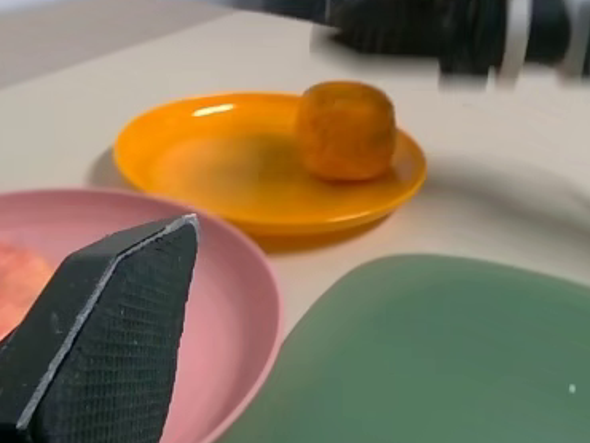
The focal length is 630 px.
Would you mind estimating how wide the orange fruit is?
Options: 34 mm | 9 mm | 63 mm | 18 mm
63 mm
So how far away from us is the yellow plate in this picture?
Options: 123 mm | 184 mm | 274 mm | 410 mm
410 mm
